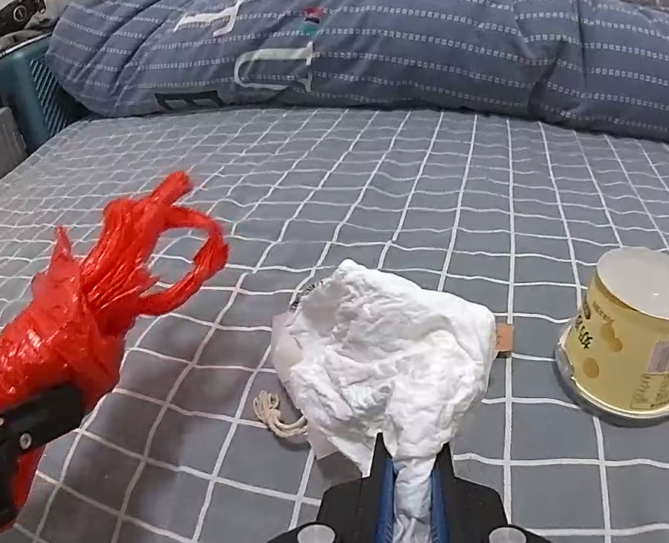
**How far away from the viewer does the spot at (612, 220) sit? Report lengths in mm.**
Depth: 390 mm.

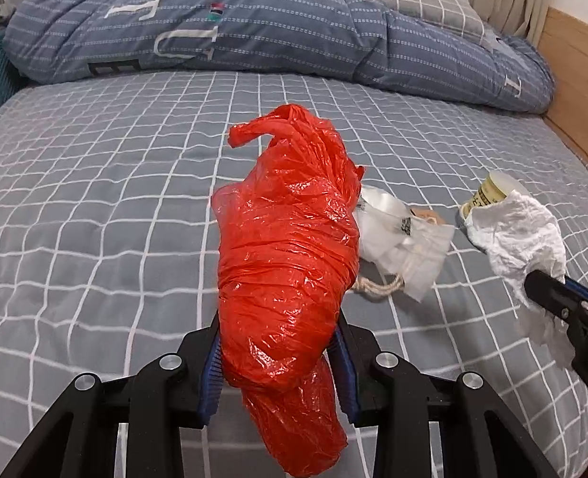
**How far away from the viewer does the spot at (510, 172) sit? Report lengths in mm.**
Depth: 452 mm.

